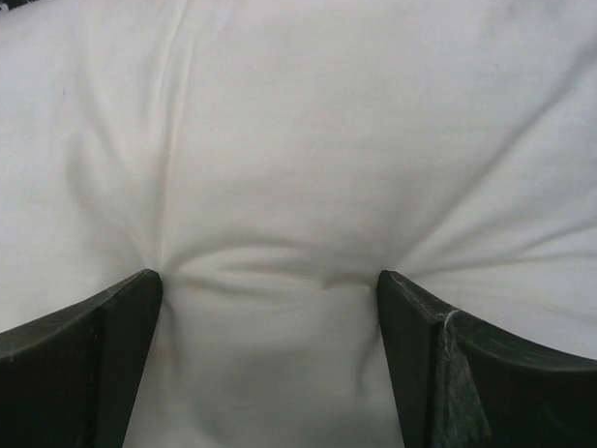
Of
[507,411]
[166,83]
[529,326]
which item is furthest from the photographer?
[166,83]

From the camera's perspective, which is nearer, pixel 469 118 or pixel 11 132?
pixel 469 118

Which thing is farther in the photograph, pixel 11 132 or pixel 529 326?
pixel 11 132

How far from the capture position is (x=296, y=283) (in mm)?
146

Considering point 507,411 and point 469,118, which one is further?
point 469,118

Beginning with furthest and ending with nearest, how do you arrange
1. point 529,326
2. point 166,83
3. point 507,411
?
1. point 166,83
2. point 529,326
3. point 507,411

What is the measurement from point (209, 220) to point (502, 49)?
0.120 meters

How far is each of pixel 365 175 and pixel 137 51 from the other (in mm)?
106

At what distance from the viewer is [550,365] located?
64mm

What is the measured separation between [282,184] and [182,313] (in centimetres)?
5.9

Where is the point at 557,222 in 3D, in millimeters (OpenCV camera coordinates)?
(86, -1, 140)

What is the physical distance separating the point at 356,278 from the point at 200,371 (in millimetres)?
64

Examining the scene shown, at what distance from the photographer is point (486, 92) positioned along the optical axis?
0.483 ft

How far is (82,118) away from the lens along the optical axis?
0.168 meters

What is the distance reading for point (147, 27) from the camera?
0.171 meters

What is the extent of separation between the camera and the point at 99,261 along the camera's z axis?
0.156m

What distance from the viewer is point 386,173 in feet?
0.476

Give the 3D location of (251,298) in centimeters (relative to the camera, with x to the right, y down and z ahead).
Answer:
(-1.6, 2.6, 14.5)

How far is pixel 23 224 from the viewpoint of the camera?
16.4 cm

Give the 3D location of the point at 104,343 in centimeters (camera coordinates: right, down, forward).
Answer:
(-4.8, 3.0, 10.2)

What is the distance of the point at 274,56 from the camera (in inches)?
6.27

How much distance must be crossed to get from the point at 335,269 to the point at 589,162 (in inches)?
3.63
